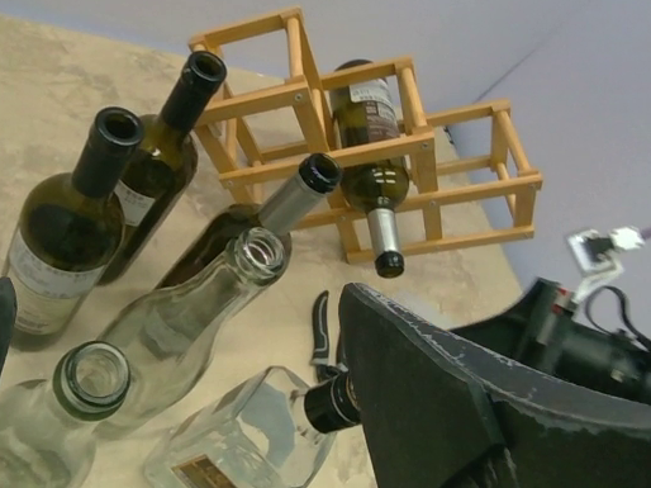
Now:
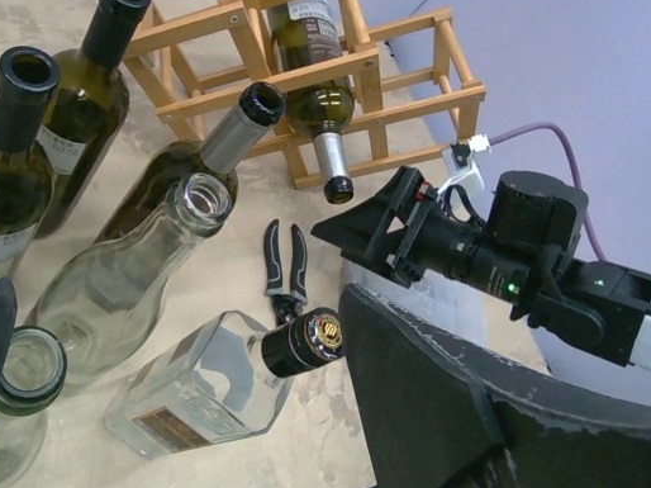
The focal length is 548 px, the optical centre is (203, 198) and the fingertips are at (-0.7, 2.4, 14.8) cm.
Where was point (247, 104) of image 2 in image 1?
[306, 172]
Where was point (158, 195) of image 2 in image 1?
[217, 251]
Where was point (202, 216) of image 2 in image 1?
[259, 265]
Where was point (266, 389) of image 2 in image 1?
[306, 444]
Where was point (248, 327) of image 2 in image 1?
[292, 383]
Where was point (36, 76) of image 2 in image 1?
[123, 133]
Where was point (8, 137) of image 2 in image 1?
[92, 184]
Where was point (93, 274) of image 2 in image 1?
[148, 321]
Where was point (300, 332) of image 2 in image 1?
[343, 387]
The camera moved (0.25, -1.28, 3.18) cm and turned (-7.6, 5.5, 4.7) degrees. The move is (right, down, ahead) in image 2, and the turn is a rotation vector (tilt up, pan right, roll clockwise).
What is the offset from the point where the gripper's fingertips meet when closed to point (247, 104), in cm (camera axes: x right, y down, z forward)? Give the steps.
In image 1: (306, 172)
Lens distortion: small
Corrected for the turn = (306, 172) rotated by (7.6, -5.5, -4.7) degrees = (248, 93)
Parallax in y = 93 - 104 = -11 px
Pixels from centre = 93 - 198 = -105 px
Depth = (focal length * move down - pixels from centre * move ahead) / parallax = (548 * (-1.28) - (-105) * 3.18) / (-11) = (-701.44 - (-333.9)) / (-11) = -367.54 / (-11) = 33.4 cm
Right of the camera = (x - centre x) * depth / focal length = (247 - 203) * 33.4 / 548 = 2.7 cm
Down from the camera = (y - centre y) * depth / focal length = (104 - 198) * 33.4 / 548 = -5.7 cm
From the fingertips = (right, down, depth) - fingertips = (2.7, -5.7, 33.4) - (-0.7, 2.4, 14.8) = (3.4, -8.1, 18.6) cm
Between the fingers? no
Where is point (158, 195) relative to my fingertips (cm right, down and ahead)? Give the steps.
In image 1: (217, 251)
Lens distortion: small
Corrected for the turn = (217, 251) rotated by (7.6, -5.5, -4.7) degrees = (166, 179)
Parallax in y = 179 - 195 = -16 px
Pixels from centre = 179 - 198 = -19 px
Depth = (focal length * move down - pixels from centre * move ahead) / parallax = (548 * (-1.28) - (-19) * 3.18) / (-16) = (-701.44 - (-60.42)) / (-16) = -641.02 / (-16) = 40.1 cm
Right of the camera = (x - centre x) * depth / focal length = (158 - 203) * 40.1 / 548 = -3.3 cm
Down from the camera = (y - centre y) * depth / focal length = (195 - 198) * 40.1 / 548 = -0.2 cm
From the fingertips = (right, down, depth) - fingertips = (-3.3, -0.2, 40.1) - (-0.7, 2.4, 14.8) = (-2.6, -2.6, 25.3) cm
Between the fingers? no
